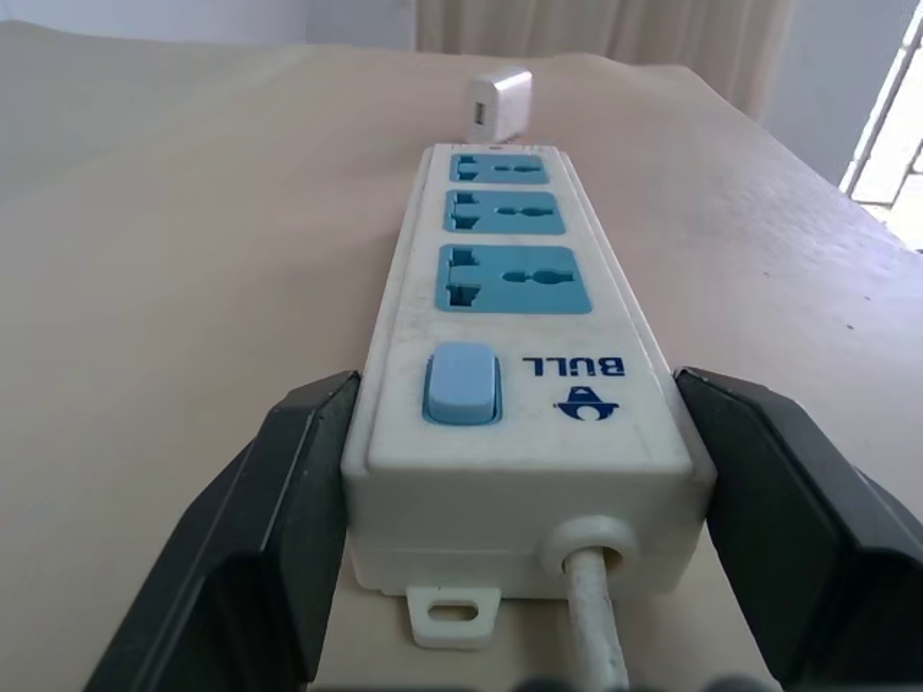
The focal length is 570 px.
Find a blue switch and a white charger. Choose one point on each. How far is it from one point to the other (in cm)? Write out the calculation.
Blue switch: pixel (463, 382), depth ≈ 9.4 cm
White charger: pixel (485, 107), depth ≈ 31.0 cm
Offset in the image plane ≈ 13.9 cm
Depth offset = 31.0 − 9.4 = 21.6 cm
Distance = √(offset in the image plane² + depth offset²) = √(13.9² + 21.6²) = 25.7 cm
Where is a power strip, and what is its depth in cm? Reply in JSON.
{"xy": [524, 436], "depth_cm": 8.8}
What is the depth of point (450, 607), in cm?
9.9
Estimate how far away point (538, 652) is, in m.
0.093
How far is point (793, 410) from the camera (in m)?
0.075
